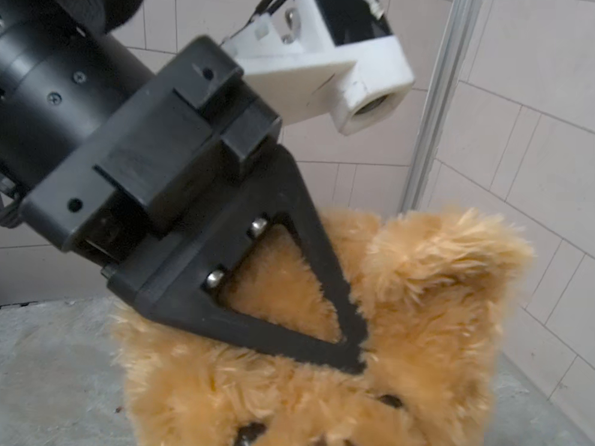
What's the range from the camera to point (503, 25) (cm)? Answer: I'd estimate 62.9 cm.
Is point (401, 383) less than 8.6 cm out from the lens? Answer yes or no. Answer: no
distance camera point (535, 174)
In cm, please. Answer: Roughly 57.6 cm.
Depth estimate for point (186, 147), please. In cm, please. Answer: About 11.1 cm from the camera.
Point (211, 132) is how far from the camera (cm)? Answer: That's 11.3 cm.
